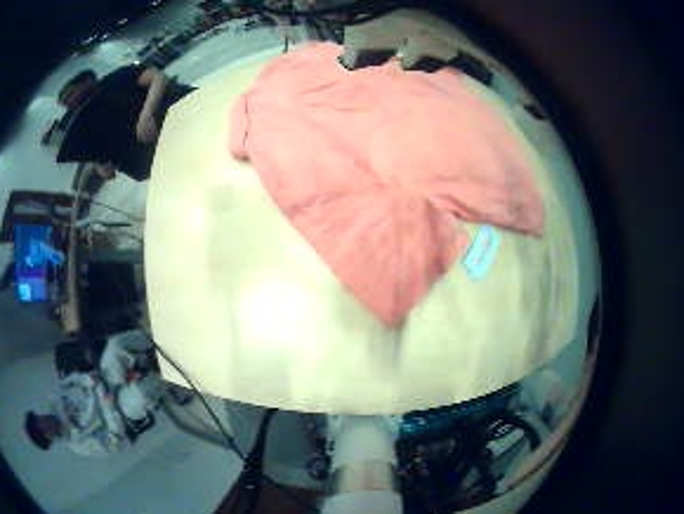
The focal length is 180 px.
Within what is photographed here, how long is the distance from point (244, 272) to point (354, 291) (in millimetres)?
153

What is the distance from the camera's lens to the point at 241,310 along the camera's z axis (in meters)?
0.213

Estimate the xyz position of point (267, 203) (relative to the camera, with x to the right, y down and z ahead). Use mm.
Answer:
(-98, -78, 231)

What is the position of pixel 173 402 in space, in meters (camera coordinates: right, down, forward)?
(-1.488, 1.329, 0.746)

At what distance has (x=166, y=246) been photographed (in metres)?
0.220

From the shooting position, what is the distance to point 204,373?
195 mm

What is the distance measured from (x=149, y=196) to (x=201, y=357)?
0.372 metres

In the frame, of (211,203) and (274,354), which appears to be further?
(211,203)

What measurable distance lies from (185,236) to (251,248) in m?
0.138

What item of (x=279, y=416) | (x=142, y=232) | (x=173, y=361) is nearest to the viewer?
(x=173, y=361)

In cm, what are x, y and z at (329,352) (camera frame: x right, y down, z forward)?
(-1.2, 12.4, 21.1)

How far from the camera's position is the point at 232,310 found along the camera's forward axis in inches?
8.36

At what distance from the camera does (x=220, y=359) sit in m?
0.201

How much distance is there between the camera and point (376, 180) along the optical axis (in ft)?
0.756

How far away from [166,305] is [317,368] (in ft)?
0.980

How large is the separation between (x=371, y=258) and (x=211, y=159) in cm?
31.2

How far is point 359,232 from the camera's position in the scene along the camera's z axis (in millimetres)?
229

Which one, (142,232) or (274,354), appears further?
(142,232)

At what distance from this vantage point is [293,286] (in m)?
0.219

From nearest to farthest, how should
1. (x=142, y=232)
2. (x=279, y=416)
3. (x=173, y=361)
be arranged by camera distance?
1. (x=173, y=361)
2. (x=279, y=416)
3. (x=142, y=232)

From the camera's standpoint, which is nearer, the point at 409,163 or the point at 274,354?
the point at 274,354

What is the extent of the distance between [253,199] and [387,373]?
308mm

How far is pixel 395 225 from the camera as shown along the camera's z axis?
23.1 centimetres
